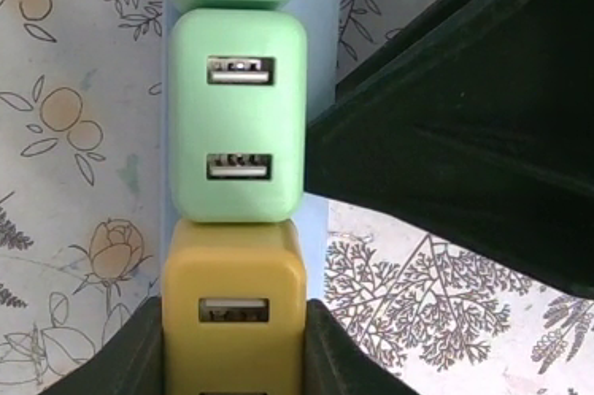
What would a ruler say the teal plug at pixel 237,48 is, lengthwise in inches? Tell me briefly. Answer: About 1.5 inches, I think.
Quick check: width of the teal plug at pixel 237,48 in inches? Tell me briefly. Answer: About 1.0 inches, judging by the image.
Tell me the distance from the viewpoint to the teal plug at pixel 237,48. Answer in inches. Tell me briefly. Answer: 4.9 inches, roughly.
